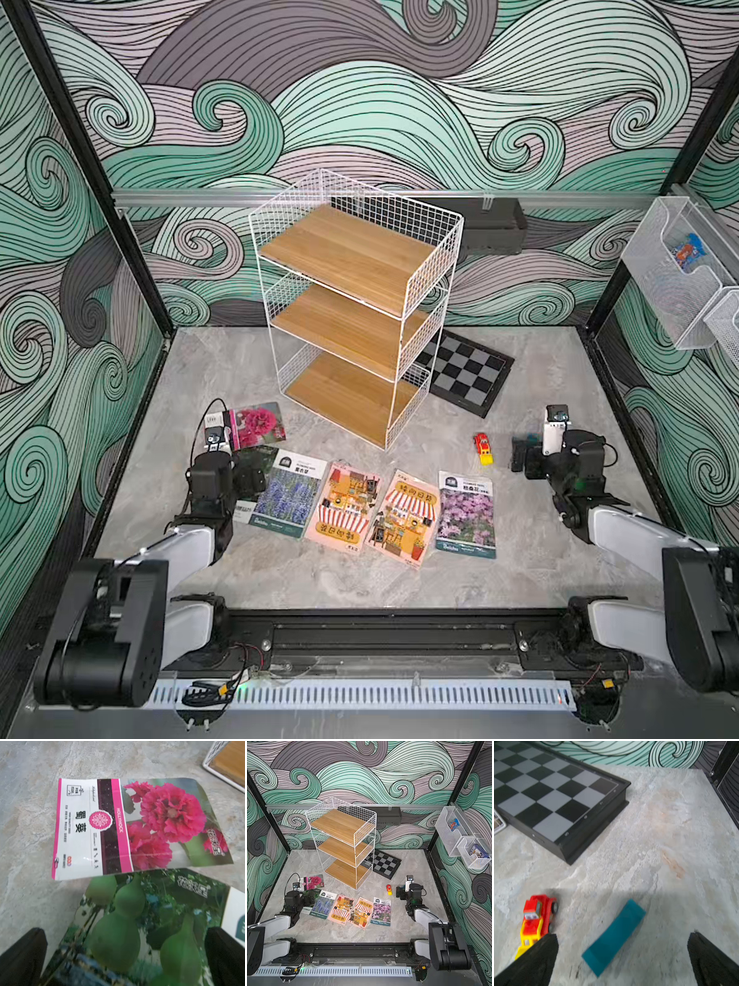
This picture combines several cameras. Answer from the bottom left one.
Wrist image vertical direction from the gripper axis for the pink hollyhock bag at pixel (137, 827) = Up.
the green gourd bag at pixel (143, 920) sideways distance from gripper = Right 14 mm.
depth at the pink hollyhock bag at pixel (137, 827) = 178 mm.
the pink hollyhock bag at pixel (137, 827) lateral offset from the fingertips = Right 12 mm.
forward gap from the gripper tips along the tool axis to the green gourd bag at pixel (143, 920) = 32 mm.
